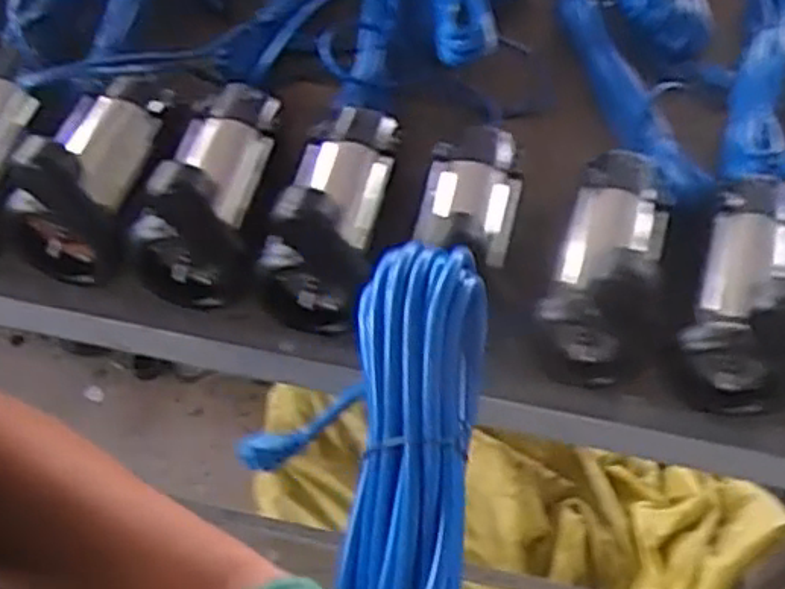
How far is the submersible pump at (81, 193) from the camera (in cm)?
85.4
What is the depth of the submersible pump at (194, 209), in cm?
85.0
